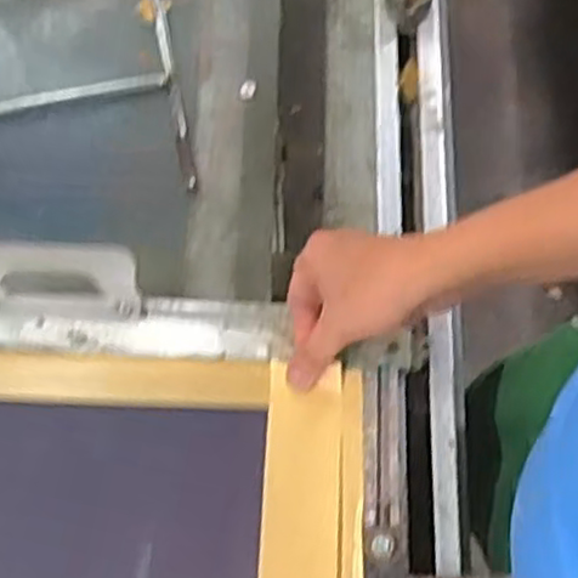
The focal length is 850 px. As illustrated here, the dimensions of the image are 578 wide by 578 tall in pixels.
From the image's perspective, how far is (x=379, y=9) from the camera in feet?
2.19

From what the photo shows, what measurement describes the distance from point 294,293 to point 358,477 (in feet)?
0.41

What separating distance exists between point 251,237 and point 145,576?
25.3 centimetres

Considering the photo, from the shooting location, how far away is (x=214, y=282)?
63.9 centimetres

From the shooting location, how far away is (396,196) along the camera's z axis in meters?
0.63

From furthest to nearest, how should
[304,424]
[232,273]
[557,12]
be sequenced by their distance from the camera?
[557,12] → [232,273] → [304,424]

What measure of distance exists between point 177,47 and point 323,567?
1.353 ft

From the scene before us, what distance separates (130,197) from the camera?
66.3 centimetres

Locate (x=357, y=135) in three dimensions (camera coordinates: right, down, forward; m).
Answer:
(0.054, -0.121, 0.662)

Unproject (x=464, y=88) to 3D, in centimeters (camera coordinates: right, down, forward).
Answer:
(33.0, -37.8, 158.8)

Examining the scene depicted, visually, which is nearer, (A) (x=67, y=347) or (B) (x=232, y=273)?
(A) (x=67, y=347)

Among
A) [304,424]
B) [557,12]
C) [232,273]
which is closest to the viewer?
[304,424]

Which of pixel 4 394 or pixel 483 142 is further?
pixel 483 142

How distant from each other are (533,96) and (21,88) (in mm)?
1063

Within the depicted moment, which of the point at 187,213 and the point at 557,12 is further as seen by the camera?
the point at 557,12

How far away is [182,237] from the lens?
0.65 meters

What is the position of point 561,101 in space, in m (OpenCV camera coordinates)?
(0.491, -0.338, 1.528)

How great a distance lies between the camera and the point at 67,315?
0.58 m

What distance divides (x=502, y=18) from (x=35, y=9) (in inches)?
43.12

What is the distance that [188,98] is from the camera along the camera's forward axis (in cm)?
67.3

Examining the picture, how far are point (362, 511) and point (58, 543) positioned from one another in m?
0.20

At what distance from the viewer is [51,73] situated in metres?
0.68

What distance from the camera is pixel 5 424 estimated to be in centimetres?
57.9
